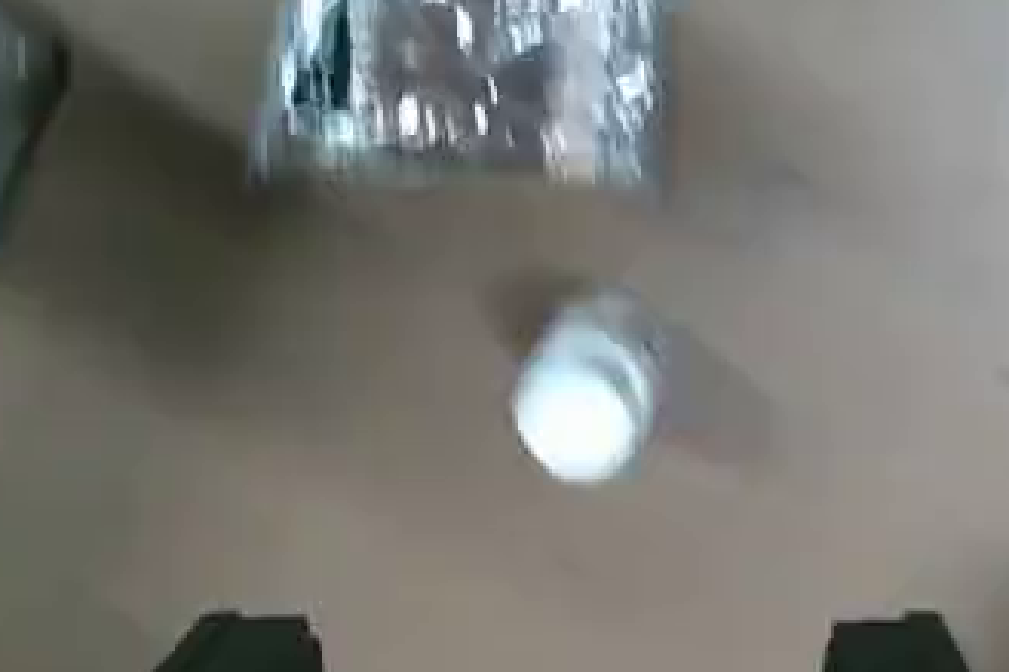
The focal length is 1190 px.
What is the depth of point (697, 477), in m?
0.371
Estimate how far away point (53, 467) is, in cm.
40.8
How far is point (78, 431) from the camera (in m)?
0.402
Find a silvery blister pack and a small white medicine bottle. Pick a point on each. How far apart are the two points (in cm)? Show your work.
Silvery blister pack: pixel (473, 50), depth ≈ 34.1 cm
Small white medicine bottle: pixel (584, 391), depth ≈ 30.4 cm
Gap across the image ≈ 10.0 cm
Depth gap = 34.1 - 30.4 = 3.7 cm
Straight-line distance = sqrt(gap across the image^2 + depth gap^2) = sqrt(10.0^2 + 3.7^2) = 10.7 cm
